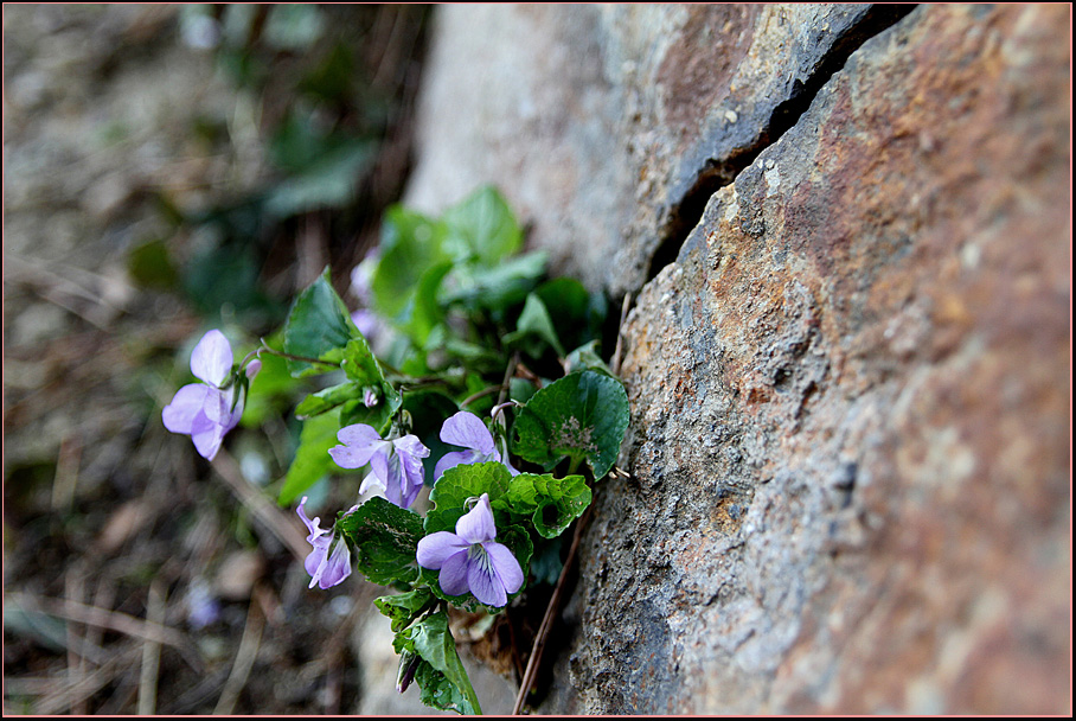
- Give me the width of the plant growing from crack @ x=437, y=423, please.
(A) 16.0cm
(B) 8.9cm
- B
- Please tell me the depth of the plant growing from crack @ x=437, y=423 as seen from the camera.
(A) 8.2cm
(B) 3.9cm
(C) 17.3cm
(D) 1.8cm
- C
